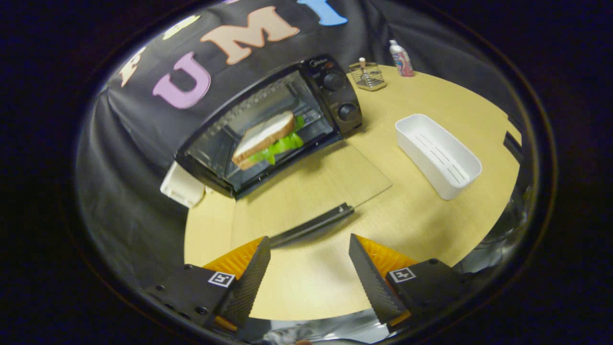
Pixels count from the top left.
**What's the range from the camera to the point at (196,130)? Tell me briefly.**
Seen from the camera, the point at (196,130) lies at a depth of 20.8 centimeters.

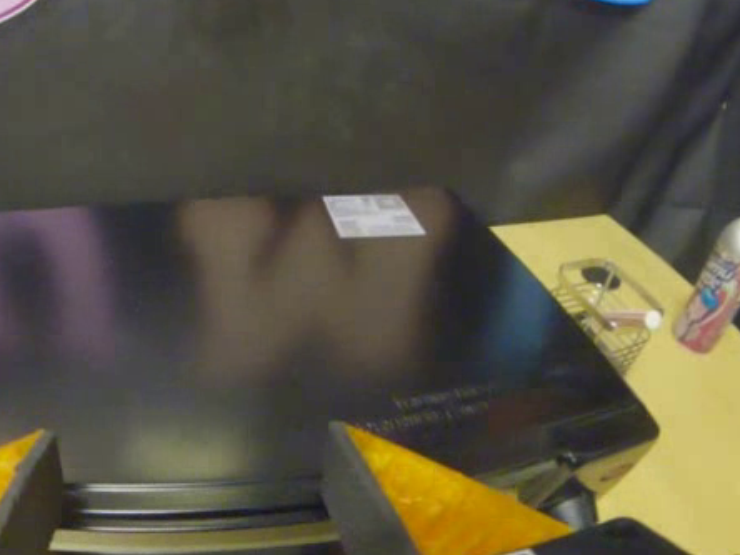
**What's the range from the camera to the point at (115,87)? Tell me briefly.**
Seen from the camera, the point at (115,87) lies at a depth of 50.8 centimeters.

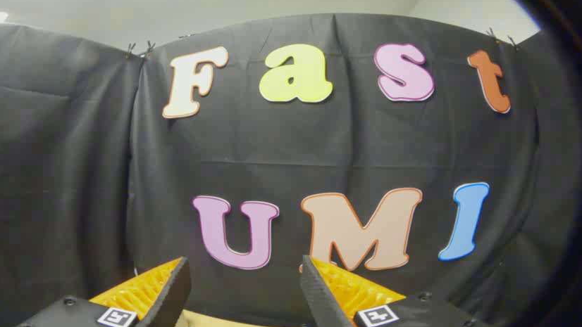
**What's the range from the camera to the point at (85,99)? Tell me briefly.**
Seen from the camera, the point at (85,99) lies at a depth of 59.4 centimeters.

